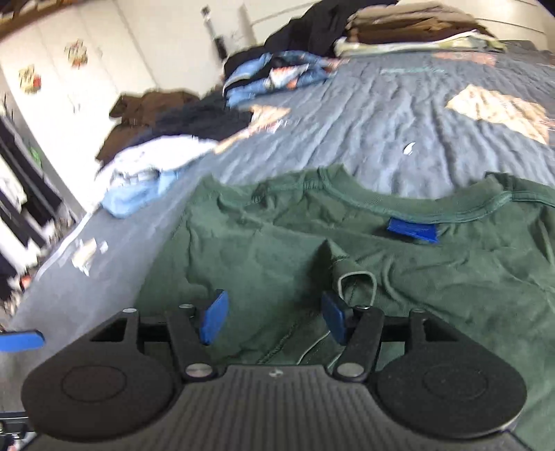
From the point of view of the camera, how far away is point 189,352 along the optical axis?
0.07 m

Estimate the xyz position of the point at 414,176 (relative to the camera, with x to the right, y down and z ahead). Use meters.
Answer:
(0.139, -0.057, 0.226)

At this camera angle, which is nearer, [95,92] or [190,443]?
[190,443]

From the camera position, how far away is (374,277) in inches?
5.69

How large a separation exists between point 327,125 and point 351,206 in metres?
0.22

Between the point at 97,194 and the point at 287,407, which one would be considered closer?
the point at 287,407

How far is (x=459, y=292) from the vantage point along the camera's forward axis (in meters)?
0.12

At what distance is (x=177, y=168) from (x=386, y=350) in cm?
41.0

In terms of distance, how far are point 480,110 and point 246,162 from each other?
15.39 inches

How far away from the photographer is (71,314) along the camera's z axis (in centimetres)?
26.2

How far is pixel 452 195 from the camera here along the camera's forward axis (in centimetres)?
18.1

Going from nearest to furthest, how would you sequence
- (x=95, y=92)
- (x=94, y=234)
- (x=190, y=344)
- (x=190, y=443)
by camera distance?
(x=190, y=443) < (x=190, y=344) < (x=94, y=234) < (x=95, y=92)

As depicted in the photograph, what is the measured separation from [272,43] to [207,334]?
1219mm

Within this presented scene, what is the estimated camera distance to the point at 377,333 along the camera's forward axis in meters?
0.07

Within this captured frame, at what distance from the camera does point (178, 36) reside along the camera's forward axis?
144.1 centimetres

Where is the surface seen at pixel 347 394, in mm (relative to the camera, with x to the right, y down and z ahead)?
(17, 37, 49)

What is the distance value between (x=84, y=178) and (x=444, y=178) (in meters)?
2.01

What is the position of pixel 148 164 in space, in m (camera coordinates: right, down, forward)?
(-0.214, -0.117, 0.390)

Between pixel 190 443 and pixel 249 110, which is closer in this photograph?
pixel 190 443

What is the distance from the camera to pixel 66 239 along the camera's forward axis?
492 mm

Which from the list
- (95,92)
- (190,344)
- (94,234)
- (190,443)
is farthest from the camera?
(95,92)

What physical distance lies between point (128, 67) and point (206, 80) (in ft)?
2.45

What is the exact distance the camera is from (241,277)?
18.4 centimetres
